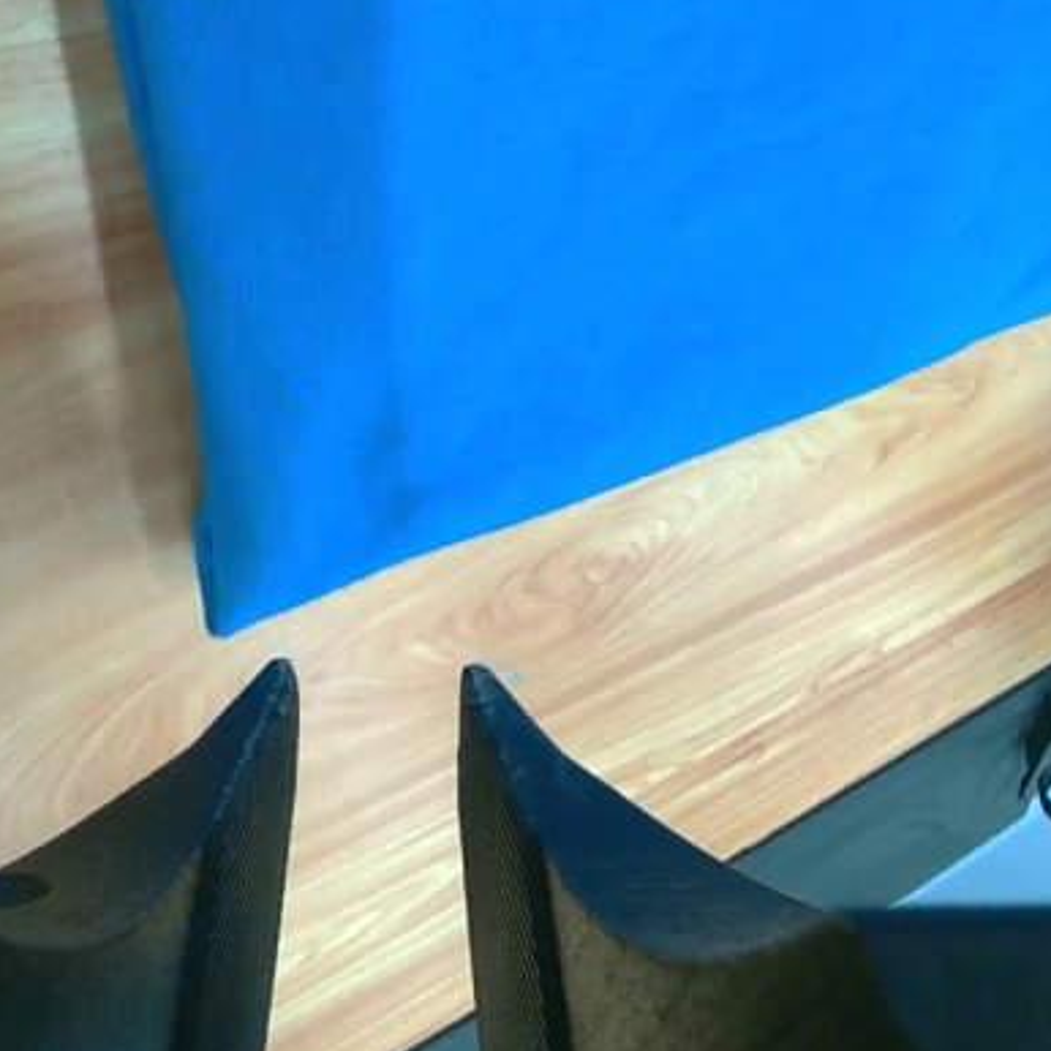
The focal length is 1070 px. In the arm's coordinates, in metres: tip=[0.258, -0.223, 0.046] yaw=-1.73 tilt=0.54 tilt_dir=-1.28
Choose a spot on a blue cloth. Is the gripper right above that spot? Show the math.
Blue cloth: at (556, 189)
Spot straight below the gripper: (296, 590)
Error right in the picture ≈ 0.044 m
Error up in the picture ≈ 0.057 m
Picture right, in the arm's axes = (cos(yaw), sin(yaw)) = (cos(-1.73), sin(-1.73)) = (-0.159, -0.987)
Picture up, in the arm's axes = (-sin(yaw), cos(yaw)) = (0.987, -0.159)
Move = error right * picture right + error up * picture up = 0.044 * (-0.159, -0.987) + 0.057 * (0.987, -0.159) = (0.049, -0.052) m
Goal = tip + move = (0.258, -0.223) + (0.049, -0.052) = (0.307, -0.275) m
Distance to move = sqrt(0.049^2 + (-0.052)^2) = 0.071 m
Lined up (within 0.02 m)? 0.071 >= 0.02, so no
